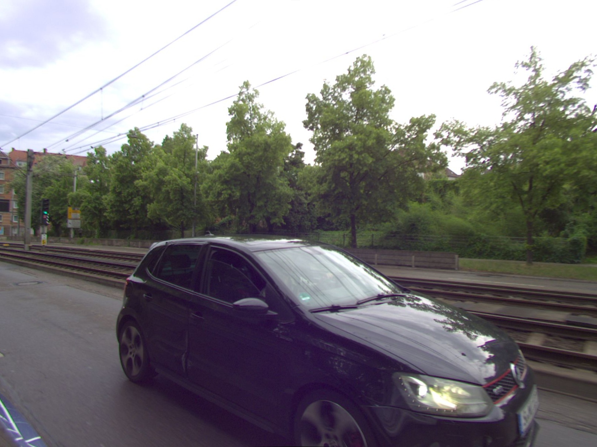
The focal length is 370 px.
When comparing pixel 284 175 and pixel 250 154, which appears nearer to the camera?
pixel 250 154

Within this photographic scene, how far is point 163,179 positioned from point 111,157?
36.1 ft

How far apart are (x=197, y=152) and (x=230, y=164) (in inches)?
456

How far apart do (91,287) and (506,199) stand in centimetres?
1614

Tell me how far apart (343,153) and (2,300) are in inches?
611

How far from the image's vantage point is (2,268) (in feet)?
49.4

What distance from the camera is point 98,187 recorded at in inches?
1913

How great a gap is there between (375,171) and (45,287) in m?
16.4

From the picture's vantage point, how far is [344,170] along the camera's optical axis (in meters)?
23.2

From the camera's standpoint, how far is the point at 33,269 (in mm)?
14256

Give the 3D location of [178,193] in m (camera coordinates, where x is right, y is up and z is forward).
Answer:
(-11.14, 2.66, 34.38)

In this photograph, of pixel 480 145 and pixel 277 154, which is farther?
pixel 277 154

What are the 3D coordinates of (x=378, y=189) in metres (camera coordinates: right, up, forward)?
(4.72, 1.97, 21.89)

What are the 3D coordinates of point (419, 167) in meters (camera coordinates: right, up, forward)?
(7.41, 3.34, 22.87)

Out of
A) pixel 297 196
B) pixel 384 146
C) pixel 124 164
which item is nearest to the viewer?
pixel 384 146

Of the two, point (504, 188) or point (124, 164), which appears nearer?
point (504, 188)

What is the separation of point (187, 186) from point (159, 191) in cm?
412

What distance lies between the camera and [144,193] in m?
36.7

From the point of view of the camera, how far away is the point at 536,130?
656 inches

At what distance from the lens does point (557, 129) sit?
16.2 m

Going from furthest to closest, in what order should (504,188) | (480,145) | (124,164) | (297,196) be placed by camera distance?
(124,164) → (297,196) → (480,145) → (504,188)

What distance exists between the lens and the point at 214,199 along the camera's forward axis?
26.6 m

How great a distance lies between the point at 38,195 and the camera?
59109 mm
